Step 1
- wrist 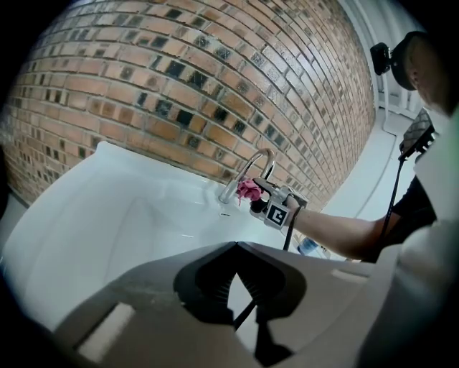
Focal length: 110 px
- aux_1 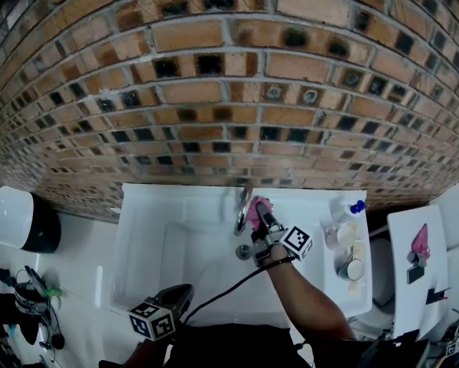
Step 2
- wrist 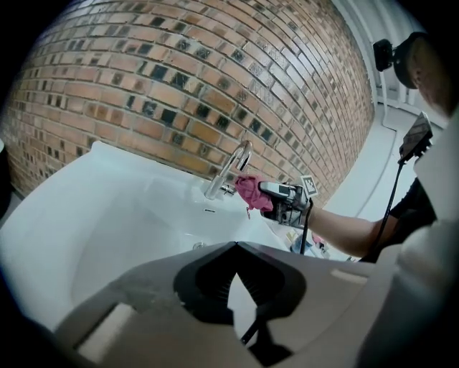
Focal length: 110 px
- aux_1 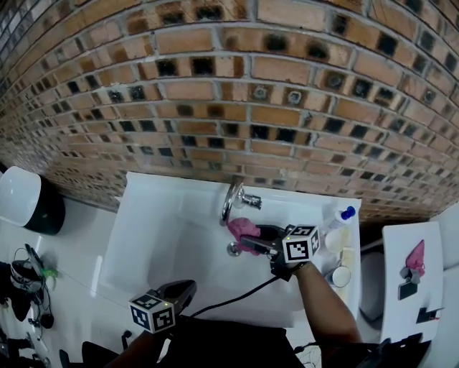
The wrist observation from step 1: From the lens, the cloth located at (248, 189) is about 35.0 centimeters away.
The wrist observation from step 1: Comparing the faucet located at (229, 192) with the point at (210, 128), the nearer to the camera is the point at (210, 128).
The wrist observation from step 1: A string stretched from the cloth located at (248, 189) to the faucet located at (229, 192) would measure 9.2 centimeters.
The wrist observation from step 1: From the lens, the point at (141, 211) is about 23.5 centimeters away.
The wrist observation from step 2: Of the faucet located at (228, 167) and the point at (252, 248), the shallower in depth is the point at (252, 248).
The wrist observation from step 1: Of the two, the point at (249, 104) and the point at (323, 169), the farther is the point at (323, 169).
